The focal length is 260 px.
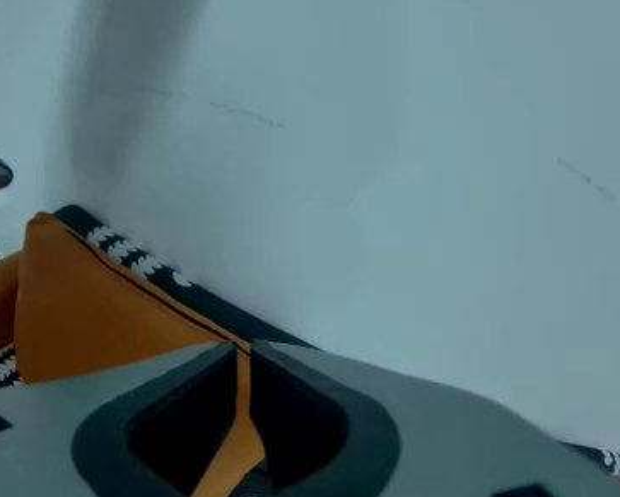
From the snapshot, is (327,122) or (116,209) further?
(116,209)

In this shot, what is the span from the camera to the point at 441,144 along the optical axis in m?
0.228

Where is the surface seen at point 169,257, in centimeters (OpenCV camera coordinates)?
(-23.5, 2.0, 39.6)

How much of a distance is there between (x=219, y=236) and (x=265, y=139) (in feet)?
0.512

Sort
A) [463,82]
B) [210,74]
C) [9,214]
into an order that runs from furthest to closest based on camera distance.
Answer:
1. [9,214]
2. [210,74]
3. [463,82]

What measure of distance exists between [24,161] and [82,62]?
461 millimetres

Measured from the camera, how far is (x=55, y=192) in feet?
1.396

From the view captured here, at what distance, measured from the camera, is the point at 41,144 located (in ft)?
1.202

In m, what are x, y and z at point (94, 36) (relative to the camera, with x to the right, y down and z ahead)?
(-0.317, -0.329, 0.226)

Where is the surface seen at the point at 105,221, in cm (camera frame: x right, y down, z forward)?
(-40.5, -4.6, 40.8)

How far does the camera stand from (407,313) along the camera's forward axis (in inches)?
12.87

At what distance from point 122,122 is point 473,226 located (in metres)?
0.484

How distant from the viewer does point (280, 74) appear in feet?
0.742

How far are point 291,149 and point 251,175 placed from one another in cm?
5.9

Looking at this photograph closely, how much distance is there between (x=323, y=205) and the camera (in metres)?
0.287

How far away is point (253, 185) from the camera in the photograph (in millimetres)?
296

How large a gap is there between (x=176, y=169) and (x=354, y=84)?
0.252 metres

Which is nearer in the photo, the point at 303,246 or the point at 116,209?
the point at 303,246

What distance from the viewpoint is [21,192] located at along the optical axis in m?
0.490

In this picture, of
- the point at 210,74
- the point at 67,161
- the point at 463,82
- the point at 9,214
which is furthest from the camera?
the point at 9,214

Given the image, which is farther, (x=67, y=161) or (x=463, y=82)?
(x=67, y=161)

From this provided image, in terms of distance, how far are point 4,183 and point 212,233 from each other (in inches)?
11.13

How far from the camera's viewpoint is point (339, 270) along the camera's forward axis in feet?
1.058
